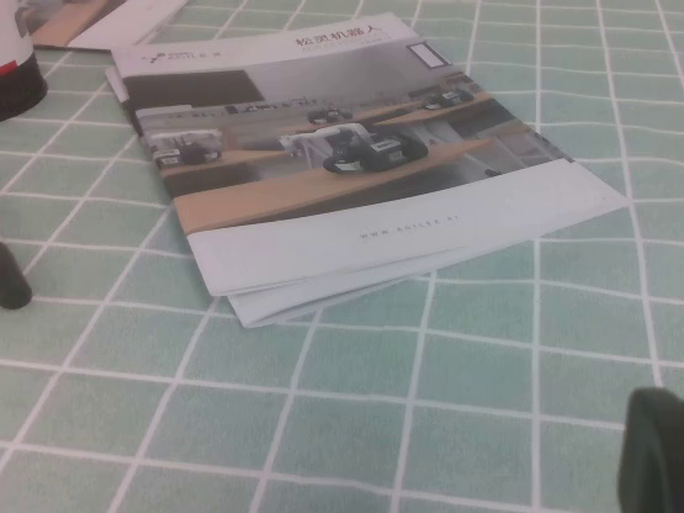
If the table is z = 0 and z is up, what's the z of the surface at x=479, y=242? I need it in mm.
0

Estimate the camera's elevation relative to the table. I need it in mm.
223

